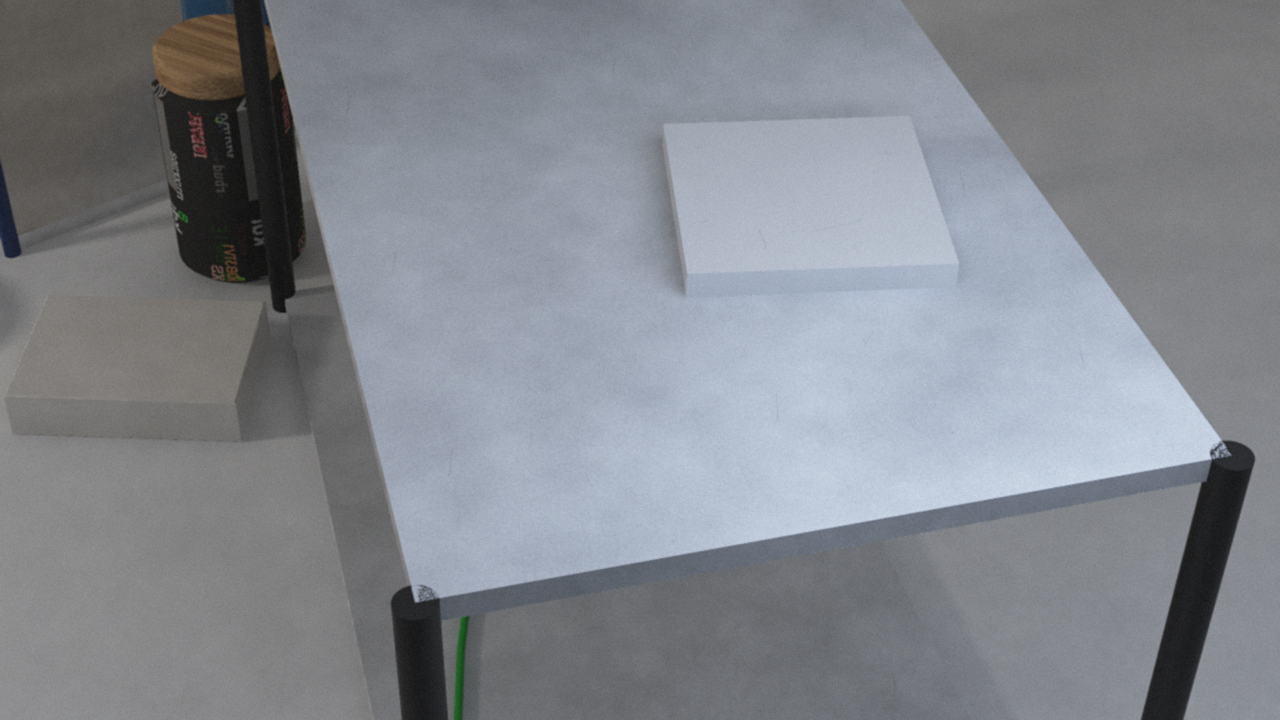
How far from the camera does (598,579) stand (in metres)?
0.55

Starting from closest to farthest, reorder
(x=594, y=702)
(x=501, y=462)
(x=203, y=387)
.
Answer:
1. (x=501, y=462)
2. (x=594, y=702)
3. (x=203, y=387)

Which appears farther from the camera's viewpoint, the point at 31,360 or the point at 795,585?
the point at 31,360

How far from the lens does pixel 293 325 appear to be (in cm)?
103.7

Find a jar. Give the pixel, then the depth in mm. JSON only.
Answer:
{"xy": [219, 149], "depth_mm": 1018}

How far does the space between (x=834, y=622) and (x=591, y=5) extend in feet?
0.95

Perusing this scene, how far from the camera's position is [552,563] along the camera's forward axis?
1.804 feet

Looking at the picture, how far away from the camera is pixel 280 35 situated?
2.507 feet

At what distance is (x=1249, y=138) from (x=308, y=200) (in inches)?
21.75

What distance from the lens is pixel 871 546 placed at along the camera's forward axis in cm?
91.8

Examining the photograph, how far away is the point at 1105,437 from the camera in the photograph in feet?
1.94

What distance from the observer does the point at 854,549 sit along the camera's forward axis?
3.007ft

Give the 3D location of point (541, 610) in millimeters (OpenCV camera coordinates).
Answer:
(-43, 109, 885)

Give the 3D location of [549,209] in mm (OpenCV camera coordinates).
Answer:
(-30, -50, 678)

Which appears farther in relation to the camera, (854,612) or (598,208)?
(854,612)

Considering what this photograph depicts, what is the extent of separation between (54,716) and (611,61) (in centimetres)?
36.2

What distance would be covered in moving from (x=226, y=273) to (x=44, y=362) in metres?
0.12

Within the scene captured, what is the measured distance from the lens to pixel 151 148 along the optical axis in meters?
1.16
